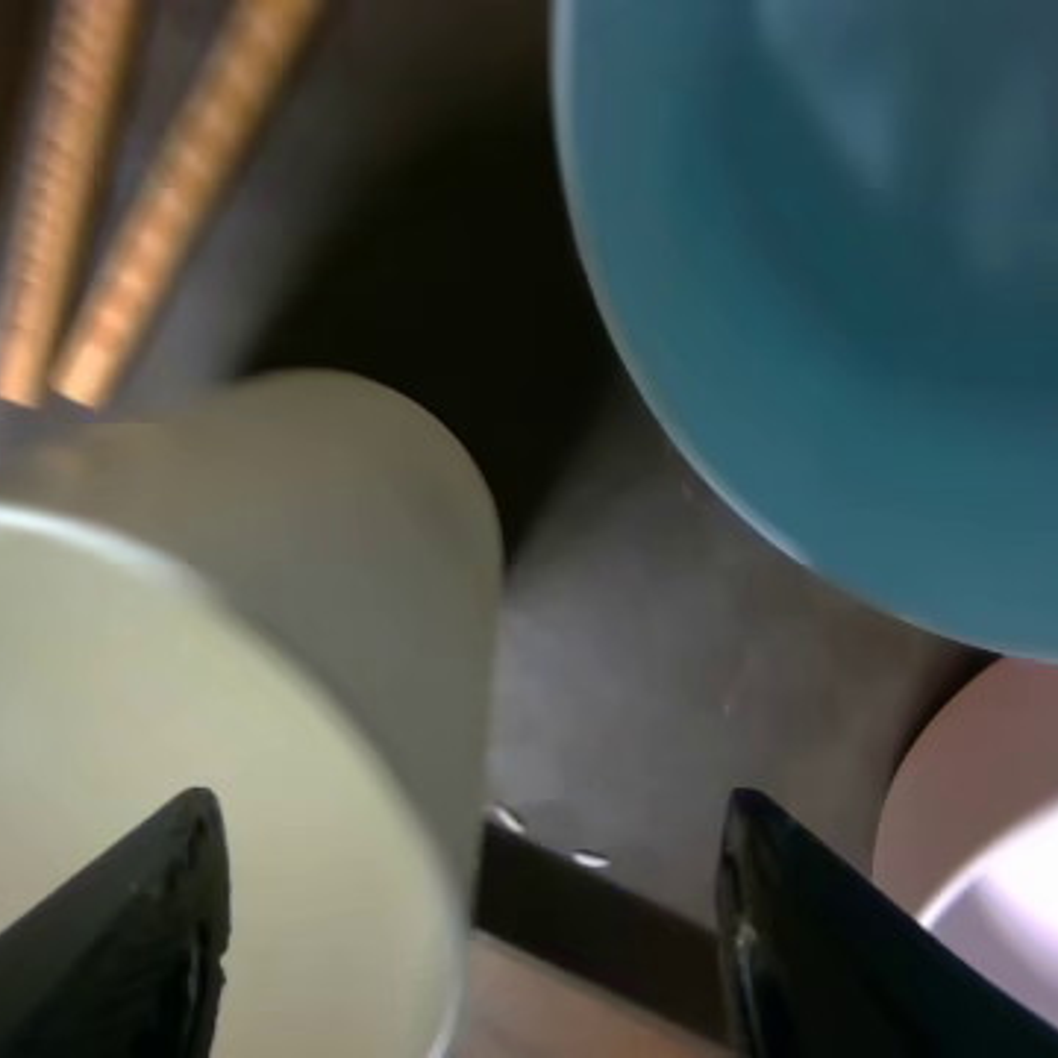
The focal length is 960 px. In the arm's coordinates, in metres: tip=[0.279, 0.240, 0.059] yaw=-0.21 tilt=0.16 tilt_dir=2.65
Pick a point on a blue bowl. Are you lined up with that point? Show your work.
Blue bowl: pixel (1003, 280)
Where the gripper would land: (460, 874)
Offset right in the image ≈ 0.063 m
Offset up in the image ≈ 0.050 m
Image right, in the arm's axes = (cos(yaw), sin(yaw)) = (cos(-0.21), sin(-0.21)) = (0.978, -0.208)
Image up, in the arm's axes = (-sin(yaw), cos(yaw)) = (0.208, 0.978)
Move = offset right * image right + offset up * image up = 0.063 * (0.978, -0.208) + 0.050 * (0.208, 0.978) = (0.072, 0.036) m
Goal = tip + move = (0.279, 0.240) + (0.072, 0.036) = (0.351, 0.276) m
Length of the move = sqrt(0.072^2 + 0.036^2) = 0.080 m
Lined up (within 0.02 m)? 0.080 >= 0.02, so no
